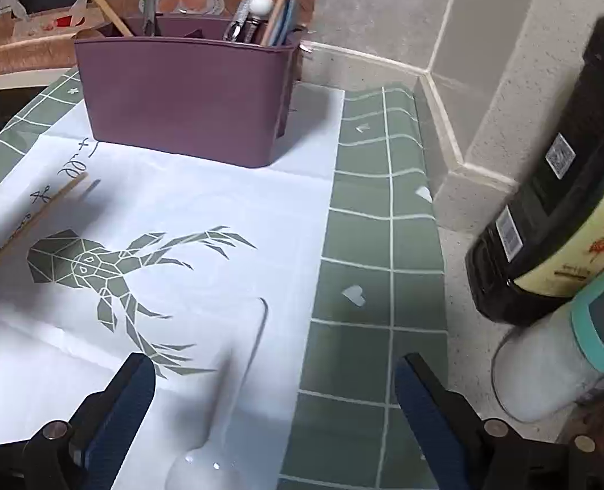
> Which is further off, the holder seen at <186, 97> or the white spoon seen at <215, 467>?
the holder
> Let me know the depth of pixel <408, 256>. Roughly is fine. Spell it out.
two hundred thirty-seven millimetres
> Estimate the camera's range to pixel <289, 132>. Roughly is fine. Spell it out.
three hundred twenty-four millimetres
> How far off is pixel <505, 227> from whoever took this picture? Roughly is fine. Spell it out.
two hundred six millimetres
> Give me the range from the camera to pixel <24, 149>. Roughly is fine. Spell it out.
two hundred fifty-nine millimetres
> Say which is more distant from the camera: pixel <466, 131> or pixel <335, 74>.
pixel <335, 74>
